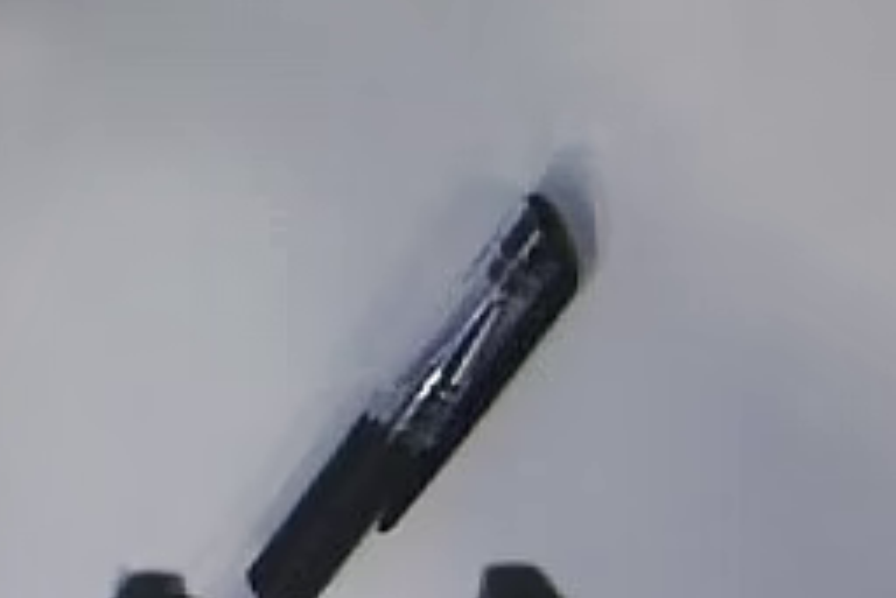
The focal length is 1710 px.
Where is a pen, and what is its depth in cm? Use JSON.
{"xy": [400, 435], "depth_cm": 22.9}
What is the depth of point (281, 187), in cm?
23.3
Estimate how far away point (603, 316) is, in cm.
22.9
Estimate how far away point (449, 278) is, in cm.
23.1
